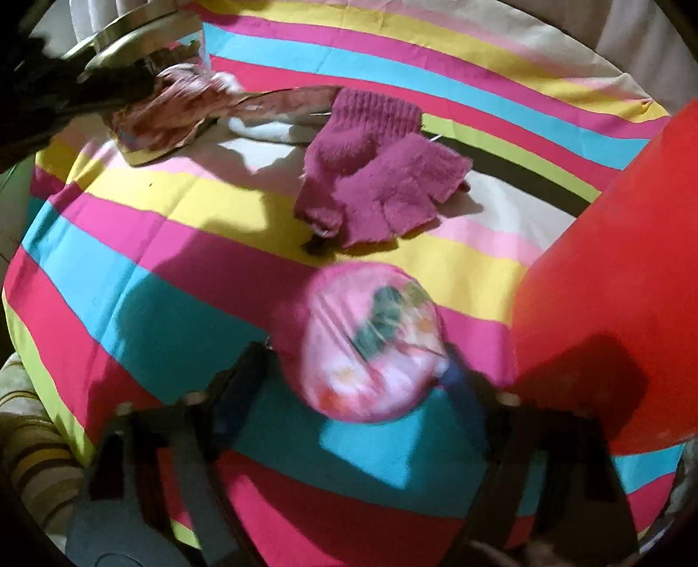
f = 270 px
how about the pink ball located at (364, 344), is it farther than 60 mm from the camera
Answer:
Yep
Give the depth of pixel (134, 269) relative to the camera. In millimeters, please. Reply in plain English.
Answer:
147 mm, roughly.
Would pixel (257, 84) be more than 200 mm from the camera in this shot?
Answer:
Yep
